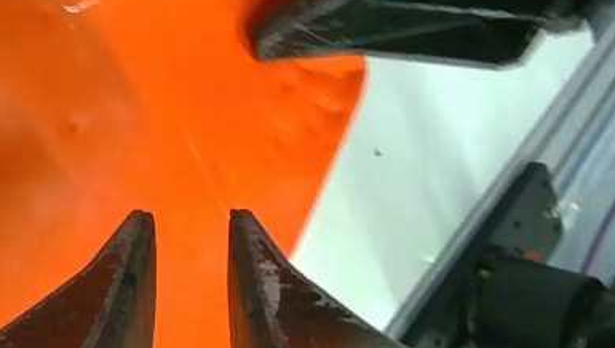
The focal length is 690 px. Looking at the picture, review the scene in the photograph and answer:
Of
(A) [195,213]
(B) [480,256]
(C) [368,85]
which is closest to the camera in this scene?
(A) [195,213]

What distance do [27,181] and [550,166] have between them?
1.345 feet

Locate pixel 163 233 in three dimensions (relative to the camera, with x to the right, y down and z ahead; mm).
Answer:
(-41, 17, 195)

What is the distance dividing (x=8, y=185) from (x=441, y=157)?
28.9 centimetres

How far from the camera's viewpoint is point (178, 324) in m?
0.20

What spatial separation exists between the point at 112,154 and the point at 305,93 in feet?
0.23

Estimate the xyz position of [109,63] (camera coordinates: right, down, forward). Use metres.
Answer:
(-0.052, -0.029, 0.174)

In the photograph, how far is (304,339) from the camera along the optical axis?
82mm

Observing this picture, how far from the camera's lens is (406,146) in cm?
38.2

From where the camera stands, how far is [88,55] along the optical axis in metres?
0.17

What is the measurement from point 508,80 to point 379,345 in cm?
39.4

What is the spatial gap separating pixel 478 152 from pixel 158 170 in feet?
0.94

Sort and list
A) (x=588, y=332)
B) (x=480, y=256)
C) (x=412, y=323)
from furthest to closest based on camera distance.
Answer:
(x=480, y=256), (x=412, y=323), (x=588, y=332)

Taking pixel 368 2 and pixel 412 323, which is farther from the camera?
pixel 412 323

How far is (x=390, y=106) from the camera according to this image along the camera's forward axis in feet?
1.21

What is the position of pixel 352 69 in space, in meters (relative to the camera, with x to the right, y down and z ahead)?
(0.014, -0.035, 0.235)

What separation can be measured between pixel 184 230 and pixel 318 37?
6.9cm

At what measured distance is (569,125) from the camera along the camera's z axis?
0.52 metres

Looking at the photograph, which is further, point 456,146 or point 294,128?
point 456,146

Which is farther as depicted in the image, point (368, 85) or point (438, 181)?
point (438, 181)

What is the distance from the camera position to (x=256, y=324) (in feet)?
0.29

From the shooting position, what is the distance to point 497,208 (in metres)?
0.46

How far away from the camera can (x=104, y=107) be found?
0.573 ft
